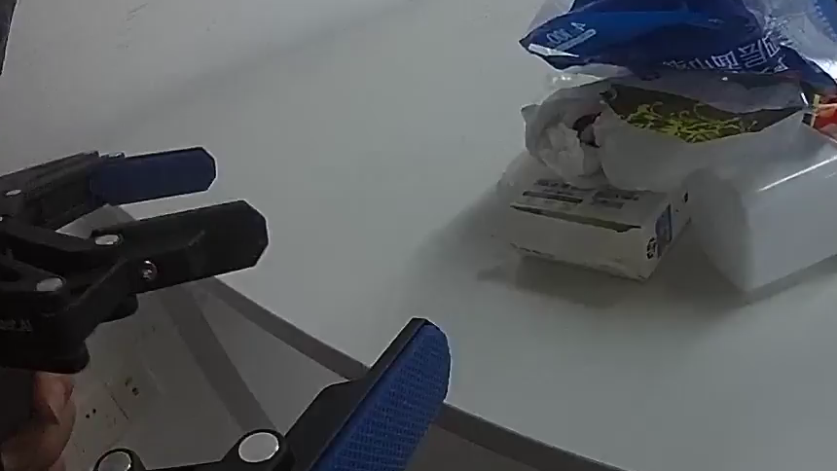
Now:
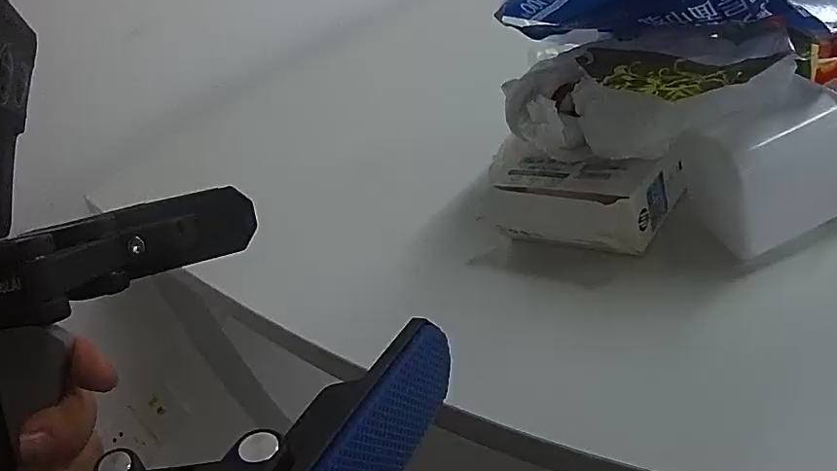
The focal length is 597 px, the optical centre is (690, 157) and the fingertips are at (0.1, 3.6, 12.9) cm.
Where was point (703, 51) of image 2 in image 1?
[718, 95]
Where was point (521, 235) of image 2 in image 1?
[532, 254]
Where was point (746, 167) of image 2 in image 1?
[752, 207]
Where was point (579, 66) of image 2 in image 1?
[602, 100]
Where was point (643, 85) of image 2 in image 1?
[665, 126]
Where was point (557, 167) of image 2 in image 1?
[570, 192]
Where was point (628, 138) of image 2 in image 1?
[644, 173]
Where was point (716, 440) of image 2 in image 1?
[709, 453]
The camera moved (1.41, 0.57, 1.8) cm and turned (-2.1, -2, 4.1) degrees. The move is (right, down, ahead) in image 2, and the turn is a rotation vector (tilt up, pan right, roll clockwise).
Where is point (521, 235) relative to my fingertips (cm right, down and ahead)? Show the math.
In image 1: (532, 254)
Lens distortion: small
Without the rotation = (532, 254) rotated by (2.1, 2, -4.1) degrees = (561, 241)
Shift in x = 561 - 521 = 40 px
Pixels from centre = 561 - 690 = -129 px
Depth = (focal length · move right - pixels from centre · move ahead) / shift = (597 · 1.41 - (-129) · 1.8) / 40 = (841.77 - (-232.2)) / 40 = 1073.97 / 40 = 26.8 cm
Right of the camera ≈ -7.9 cm
Down from the camera ≈ 3.6 cm
Offset = (right, down, depth) - fingertips = (-7.9, 3.6, 26.8) - (0.1, 3.6, 12.9) = (-8.0, 0.0, 13.9) cm
Between the fingers? no
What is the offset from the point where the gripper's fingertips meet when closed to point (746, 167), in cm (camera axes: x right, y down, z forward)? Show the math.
In image 1: (752, 207)
Lens distortion: small
Without the rotation = (752, 207) rotated by (2.1, 2, -4.1) degrees = (776, 180)
Shift in x = 776 - 746 = 30 px
Pixels from centre = 776 - 690 = 86 px
Depth = (focal length · move right - pixels from centre · move ahead) / shift = (597 · 1.41 - 86 · 1.8) / 30 = (841.77 - 154.8) / 30 = 686.97 / 30 = 22.9 cm
Right of the camera = (x - centre x) · depth / focal length = (746 - 690) · 22.9 / 597 = 2.1 cm
Down from the camera = (y - centre y) · depth / focal length = (167 - 157) · 22.9 / 597 = 0.4 cm
Offset = (right, down, depth) - fingertips = (2.1, 0.4, 22.9) - (0.1, 3.6, 12.9) = (2.0, -3.2, 10.0) cm
Between the fingers? no
